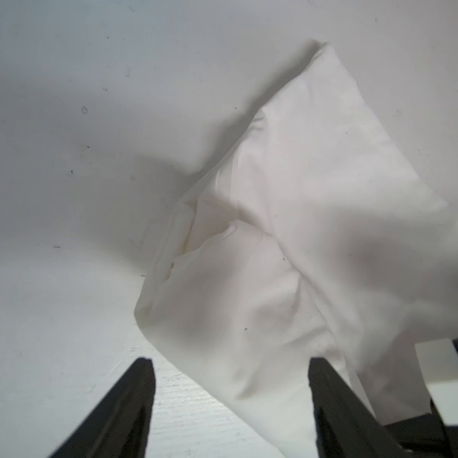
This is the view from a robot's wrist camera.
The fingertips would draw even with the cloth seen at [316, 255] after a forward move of 5.8 in.
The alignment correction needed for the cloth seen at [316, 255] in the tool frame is 3.1 in to the right and 2.0 in down.
